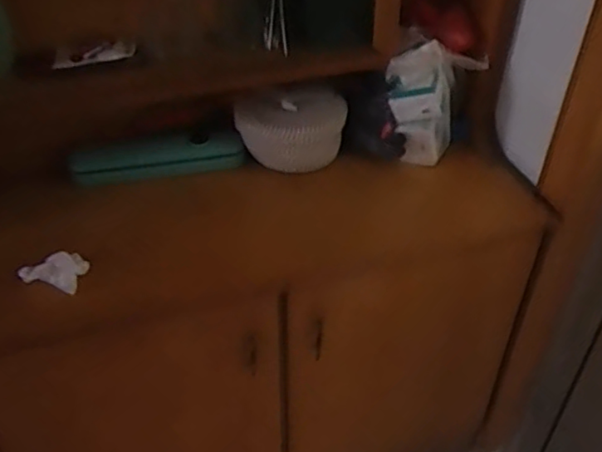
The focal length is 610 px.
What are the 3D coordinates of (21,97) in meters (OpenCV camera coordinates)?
(-0.451, -0.207, 0.996)

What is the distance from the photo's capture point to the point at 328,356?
1.08m

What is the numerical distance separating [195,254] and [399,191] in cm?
38.8

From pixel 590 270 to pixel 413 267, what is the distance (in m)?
0.41

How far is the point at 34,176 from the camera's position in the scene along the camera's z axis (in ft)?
3.58

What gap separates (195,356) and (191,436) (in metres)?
0.18

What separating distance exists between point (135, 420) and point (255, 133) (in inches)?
20.80

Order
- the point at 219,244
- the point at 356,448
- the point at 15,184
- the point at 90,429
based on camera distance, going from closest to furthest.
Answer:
the point at 219,244 < the point at 90,429 < the point at 15,184 < the point at 356,448

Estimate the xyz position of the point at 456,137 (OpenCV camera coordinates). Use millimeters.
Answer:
(289, -164, 1139)

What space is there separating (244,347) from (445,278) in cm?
35.6

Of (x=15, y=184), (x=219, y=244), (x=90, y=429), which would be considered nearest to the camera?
(x=219, y=244)

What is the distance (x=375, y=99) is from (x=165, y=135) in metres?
0.38

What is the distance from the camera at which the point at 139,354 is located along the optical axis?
94.2cm

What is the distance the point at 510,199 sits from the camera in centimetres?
109.7

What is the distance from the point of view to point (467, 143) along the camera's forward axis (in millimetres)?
1150

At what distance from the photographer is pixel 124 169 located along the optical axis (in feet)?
3.65

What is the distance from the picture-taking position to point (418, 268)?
3.305 ft

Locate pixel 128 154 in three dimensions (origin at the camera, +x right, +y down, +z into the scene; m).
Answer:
(-0.310, -0.127, 1.107)

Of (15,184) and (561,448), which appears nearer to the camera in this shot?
(15,184)

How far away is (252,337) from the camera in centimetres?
100.0

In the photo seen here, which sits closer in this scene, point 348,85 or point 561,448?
point 348,85

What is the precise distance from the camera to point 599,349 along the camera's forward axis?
3.761ft

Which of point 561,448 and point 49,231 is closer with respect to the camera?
point 49,231
